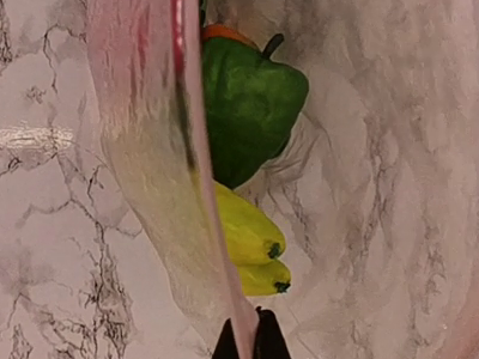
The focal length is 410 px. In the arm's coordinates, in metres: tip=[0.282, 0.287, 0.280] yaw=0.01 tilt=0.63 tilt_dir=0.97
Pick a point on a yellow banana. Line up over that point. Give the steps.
Yellow banana: pixel (268, 278)
Going straight down, the gripper lands at: (119, 200)
Offset right in the picture: about 0.028 m
Offset up in the picture: about -0.001 m
Picture right, in the arm's axes = (cos(yaw), sin(yaw)) = (cos(0.01), sin(0.01)) = (1.000, 0.010)
Picture up, in the arm's axes = (-sin(yaw), cos(yaw)) = (-0.010, 1.000)
Move = offset right * picture right + offset up * picture up = 0.028 * (1.000, 0.010) + (-0.001) * (-0.010, 1.000) = (0.028, -0.001) m
Target = tip + move = (0.282, 0.287) + (0.028, -0.001) = (0.310, 0.286) m
Length of the move = sqrt(0.028^2 + (-0.001)^2) = 0.028 m
Lined up before the move (within 0.02 m)? 0.028 >= 0.02, so no
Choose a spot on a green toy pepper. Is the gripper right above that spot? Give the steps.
Green toy pepper: pixel (255, 95)
Going straight down, the gripper lands at: (119, 200)
Offset right in the picture: about 0.052 m
Offset up in the picture: about 0.072 m
Picture right, in the arm's axes = (cos(yaw), sin(yaw)) = (cos(0.01), sin(0.01)) = (1.000, 0.010)
Picture up, in the arm's axes = (-sin(yaw), cos(yaw)) = (-0.010, 1.000)
Move = offset right * picture right + offset up * picture up = 0.052 * (1.000, 0.010) + 0.072 * (-0.010, 1.000) = (0.051, 0.073) m
Target = tip + move = (0.282, 0.287) + (0.051, 0.073) = (0.333, 0.360) m
Length of the move = sqrt(0.051^2 + 0.073^2) = 0.089 m
Lined up (within 0.02 m)? 0.089 >= 0.02, so no
